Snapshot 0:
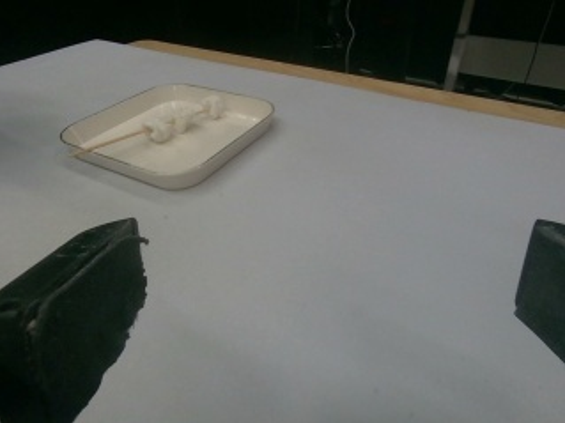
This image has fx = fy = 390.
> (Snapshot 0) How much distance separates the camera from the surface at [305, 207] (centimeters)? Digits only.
27.0
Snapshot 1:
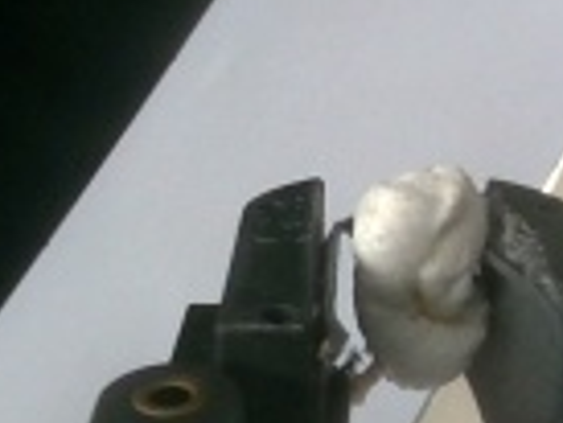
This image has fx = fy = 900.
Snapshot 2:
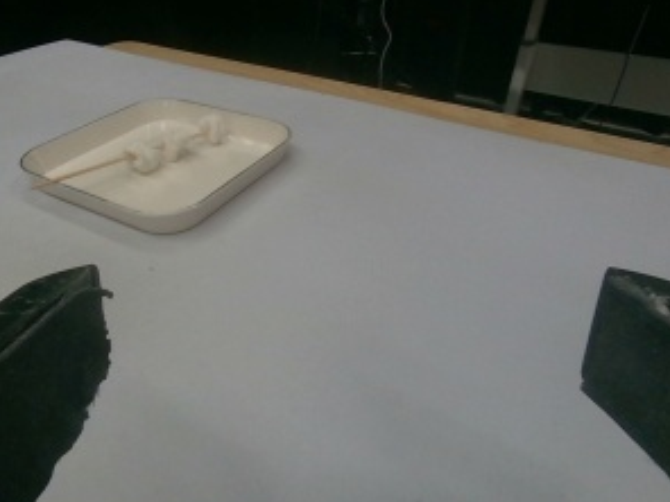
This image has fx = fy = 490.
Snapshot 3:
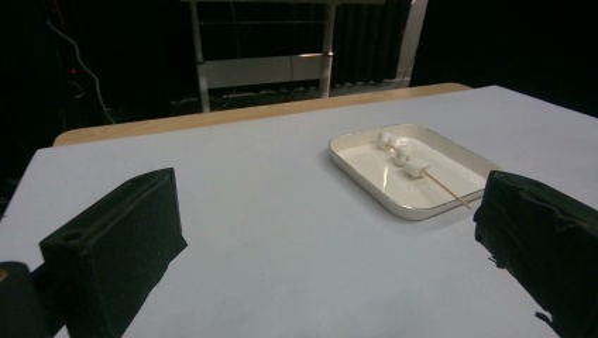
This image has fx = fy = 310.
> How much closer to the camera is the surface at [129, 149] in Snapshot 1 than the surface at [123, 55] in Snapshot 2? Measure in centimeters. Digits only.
9.1
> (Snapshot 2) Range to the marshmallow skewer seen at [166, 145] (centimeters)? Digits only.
37.1
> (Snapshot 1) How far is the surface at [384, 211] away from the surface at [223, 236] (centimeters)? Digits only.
28.1
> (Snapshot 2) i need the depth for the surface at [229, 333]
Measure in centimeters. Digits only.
22.4
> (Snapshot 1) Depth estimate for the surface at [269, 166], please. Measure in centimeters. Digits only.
37.9
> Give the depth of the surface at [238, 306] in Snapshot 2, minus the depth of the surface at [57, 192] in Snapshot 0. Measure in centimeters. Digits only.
-5.5
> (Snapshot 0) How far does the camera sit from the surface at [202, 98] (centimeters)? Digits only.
41.0
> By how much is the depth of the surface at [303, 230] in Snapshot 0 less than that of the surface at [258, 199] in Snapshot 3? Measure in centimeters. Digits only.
4.6
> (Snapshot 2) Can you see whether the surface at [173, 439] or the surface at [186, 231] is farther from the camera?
surface at [186, 231]
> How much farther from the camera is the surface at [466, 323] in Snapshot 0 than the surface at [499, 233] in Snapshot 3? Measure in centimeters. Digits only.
11.3
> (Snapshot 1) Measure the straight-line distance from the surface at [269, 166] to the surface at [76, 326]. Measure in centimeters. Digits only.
12.2
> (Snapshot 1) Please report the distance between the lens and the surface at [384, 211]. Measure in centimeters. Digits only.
9.5
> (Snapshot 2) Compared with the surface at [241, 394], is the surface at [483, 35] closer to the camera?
No.
